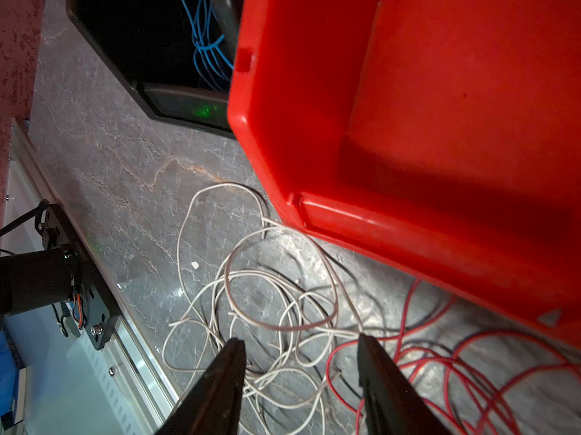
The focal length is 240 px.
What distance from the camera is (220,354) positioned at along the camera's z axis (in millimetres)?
84

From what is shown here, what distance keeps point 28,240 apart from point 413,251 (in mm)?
595

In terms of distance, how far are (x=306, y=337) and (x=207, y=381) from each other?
99 mm

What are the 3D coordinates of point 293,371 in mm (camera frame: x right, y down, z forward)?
(3, 98, 169)

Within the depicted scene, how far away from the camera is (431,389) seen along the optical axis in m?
0.125

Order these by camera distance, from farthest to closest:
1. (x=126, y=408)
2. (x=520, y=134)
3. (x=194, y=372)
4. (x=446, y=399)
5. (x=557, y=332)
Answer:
(x=126, y=408)
(x=194, y=372)
(x=446, y=399)
(x=520, y=134)
(x=557, y=332)

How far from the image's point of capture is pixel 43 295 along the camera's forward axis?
0.292 m

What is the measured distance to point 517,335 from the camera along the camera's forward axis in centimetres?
10.4

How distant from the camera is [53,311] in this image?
1.293 feet

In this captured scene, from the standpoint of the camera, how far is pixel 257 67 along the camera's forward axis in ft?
0.234

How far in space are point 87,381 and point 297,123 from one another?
1.476ft

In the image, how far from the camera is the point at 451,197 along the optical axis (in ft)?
0.365

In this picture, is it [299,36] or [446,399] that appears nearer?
[299,36]

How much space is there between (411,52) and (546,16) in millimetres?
48

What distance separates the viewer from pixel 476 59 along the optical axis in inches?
4.00

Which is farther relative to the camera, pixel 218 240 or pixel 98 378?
pixel 98 378

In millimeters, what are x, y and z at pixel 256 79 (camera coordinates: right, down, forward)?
(-10, -38, 72)
